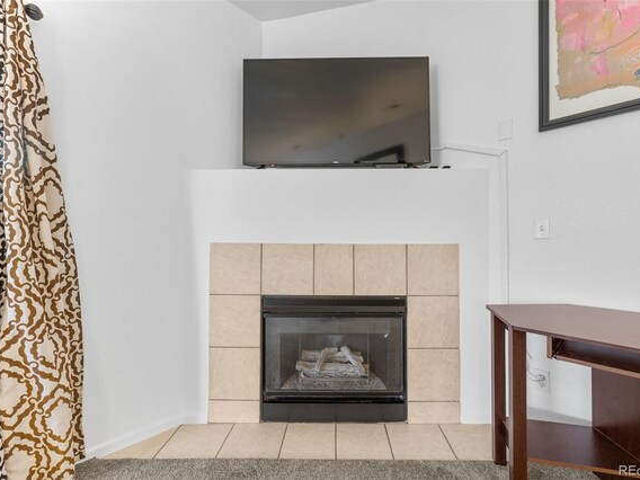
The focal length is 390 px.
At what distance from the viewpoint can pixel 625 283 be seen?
5.32ft

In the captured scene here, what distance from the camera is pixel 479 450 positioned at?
1.76 meters

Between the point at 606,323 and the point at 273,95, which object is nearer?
the point at 606,323

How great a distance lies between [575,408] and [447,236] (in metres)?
1.00

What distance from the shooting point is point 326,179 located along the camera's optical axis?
208 centimetres

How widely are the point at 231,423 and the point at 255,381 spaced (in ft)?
0.83

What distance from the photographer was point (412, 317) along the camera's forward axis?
2046 mm

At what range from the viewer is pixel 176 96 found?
211cm

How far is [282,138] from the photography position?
2.29 meters

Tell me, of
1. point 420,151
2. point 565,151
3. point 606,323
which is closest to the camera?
point 606,323

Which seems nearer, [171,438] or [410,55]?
[171,438]

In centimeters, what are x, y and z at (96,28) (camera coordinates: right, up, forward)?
(-101, 96, 178)

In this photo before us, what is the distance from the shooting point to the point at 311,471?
1.61 metres

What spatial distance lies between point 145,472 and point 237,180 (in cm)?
140

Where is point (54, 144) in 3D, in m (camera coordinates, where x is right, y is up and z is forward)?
(-1.07, 0.38, 1.59)

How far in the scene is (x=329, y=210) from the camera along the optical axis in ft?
6.81

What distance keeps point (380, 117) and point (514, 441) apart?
170 centimetres

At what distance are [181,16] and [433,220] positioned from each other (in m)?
1.77

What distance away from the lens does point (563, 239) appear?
6.01 feet

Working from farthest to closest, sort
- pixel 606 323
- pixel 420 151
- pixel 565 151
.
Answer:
pixel 420 151 > pixel 565 151 > pixel 606 323

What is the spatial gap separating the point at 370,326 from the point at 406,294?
0.86 feet

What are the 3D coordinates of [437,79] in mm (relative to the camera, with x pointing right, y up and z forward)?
(709, 964, 2294)

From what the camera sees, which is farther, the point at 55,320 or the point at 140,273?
the point at 140,273
